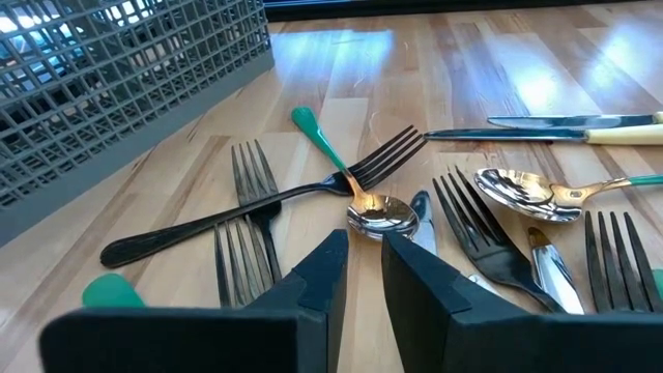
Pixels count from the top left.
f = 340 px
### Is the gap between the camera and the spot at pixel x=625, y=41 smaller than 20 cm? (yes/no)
no

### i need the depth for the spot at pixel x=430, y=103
0.290 m

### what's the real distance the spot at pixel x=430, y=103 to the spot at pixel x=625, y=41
0.224 m

